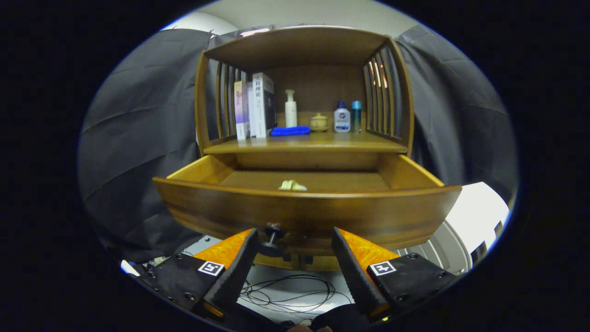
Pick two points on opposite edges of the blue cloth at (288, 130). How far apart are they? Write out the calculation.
True size ~ 13.5 cm
Edge pixels: (271, 132), (310, 129)
Apparent size = sqrt((310 - 271)**2 + (132 - 129)**2) = 39 px
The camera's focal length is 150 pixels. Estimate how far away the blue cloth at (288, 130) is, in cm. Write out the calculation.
Depth = focal length * true size / apparent size = 150 * 13.5 / 39 = 51.9 cm
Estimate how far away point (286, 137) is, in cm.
45.3
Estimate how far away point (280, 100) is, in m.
0.592
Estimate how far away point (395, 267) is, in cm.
5.7
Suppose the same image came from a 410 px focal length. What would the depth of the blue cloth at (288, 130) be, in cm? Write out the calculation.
Depth = focal length * true size / apparent size = 410 * 13.5 / 39 = 141.9 cm
